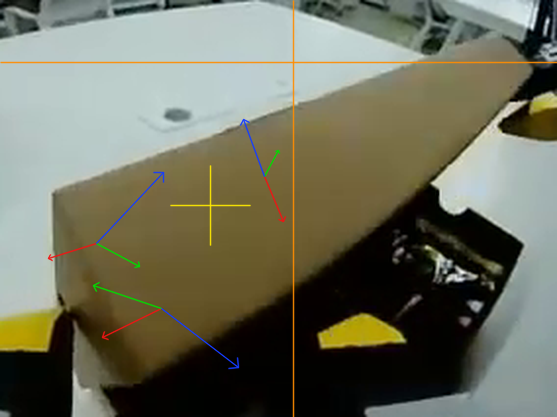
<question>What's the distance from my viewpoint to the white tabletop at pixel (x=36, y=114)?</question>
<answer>20.4 in</answer>
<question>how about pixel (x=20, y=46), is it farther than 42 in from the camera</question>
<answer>no</answer>
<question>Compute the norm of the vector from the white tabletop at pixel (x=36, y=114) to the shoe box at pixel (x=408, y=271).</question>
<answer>20.9 in</answer>
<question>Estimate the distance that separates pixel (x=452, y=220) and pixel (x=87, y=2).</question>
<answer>85.8 in</answer>
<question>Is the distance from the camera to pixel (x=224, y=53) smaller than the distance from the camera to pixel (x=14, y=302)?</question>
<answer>no</answer>
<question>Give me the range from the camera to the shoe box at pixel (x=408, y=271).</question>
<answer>11.4 in</answer>
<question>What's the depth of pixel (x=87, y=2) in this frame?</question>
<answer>71.9 in</answer>
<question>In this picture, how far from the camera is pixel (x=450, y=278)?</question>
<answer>11.1 in</answer>
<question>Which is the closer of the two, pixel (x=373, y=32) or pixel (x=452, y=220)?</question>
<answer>pixel (x=452, y=220)</answer>
